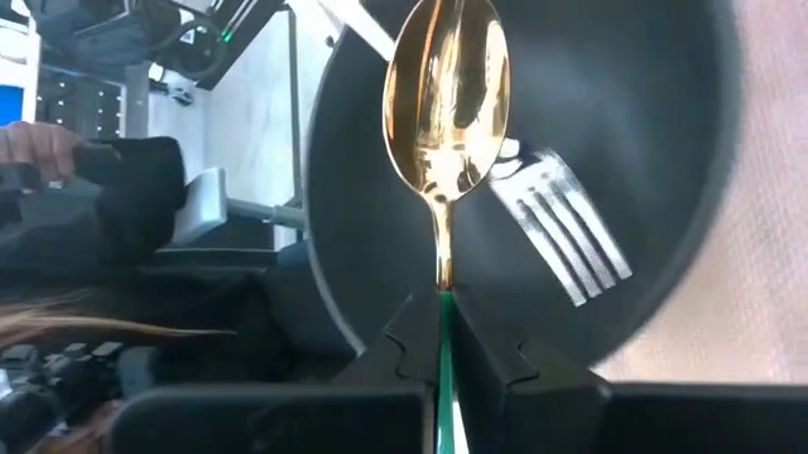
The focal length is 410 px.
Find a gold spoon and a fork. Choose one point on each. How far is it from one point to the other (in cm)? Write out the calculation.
Gold spoon: at (447, 83), depth ~ 10.8 cm
Fork: at (537, 187), depth ~ 17.7 cm
Offset in the image plane ~ 5.0 cm
Depth offset = 17.7 - 10.8 = 6.9 cm
Total distance = sqrt(offset in the image plane**2 + depth offset**2) = sqrt(5.0**2 + 6.9**2) = 8.5 cm
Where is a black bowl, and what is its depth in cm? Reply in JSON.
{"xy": [626, 69], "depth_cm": 14.8}
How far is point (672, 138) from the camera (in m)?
0.137
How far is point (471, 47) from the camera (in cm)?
10.6
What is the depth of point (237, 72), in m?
2.337
